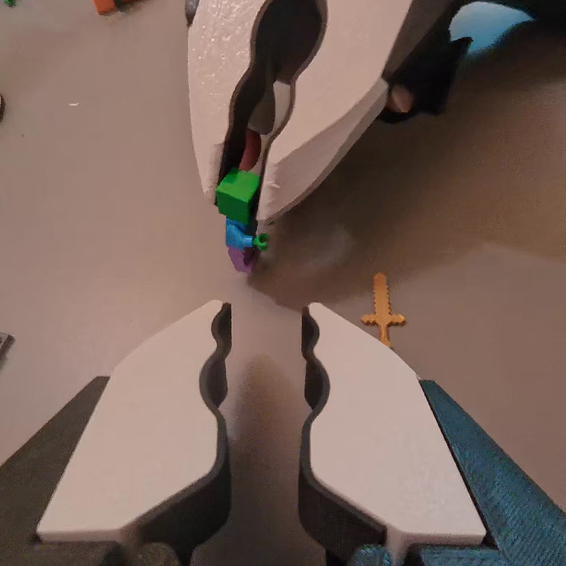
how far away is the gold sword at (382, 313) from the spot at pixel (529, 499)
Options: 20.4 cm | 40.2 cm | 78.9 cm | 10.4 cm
10.4 cm
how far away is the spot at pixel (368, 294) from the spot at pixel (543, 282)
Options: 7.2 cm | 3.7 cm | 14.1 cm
7.2 cm
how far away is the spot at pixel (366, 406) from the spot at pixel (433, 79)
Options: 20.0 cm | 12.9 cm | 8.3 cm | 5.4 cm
12.9 cm
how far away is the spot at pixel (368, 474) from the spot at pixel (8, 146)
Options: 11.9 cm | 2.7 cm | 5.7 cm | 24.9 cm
24.9 cm
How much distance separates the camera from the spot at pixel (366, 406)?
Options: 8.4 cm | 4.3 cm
8.4 cm
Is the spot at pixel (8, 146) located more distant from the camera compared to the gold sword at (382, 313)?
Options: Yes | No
Yes
